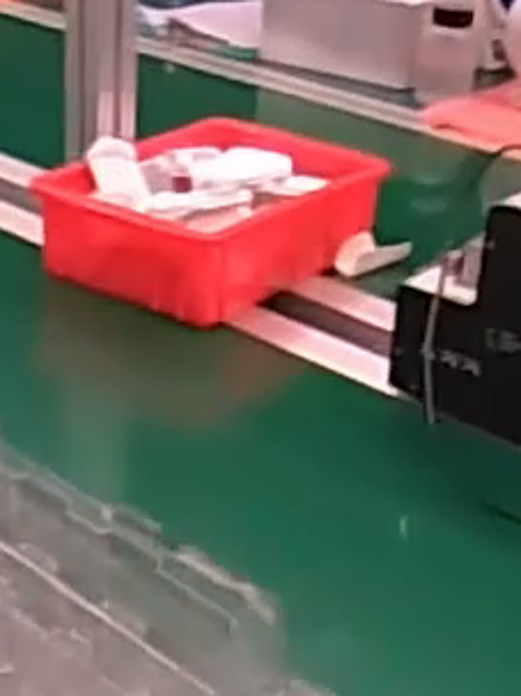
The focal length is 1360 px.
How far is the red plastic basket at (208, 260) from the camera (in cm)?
105.0
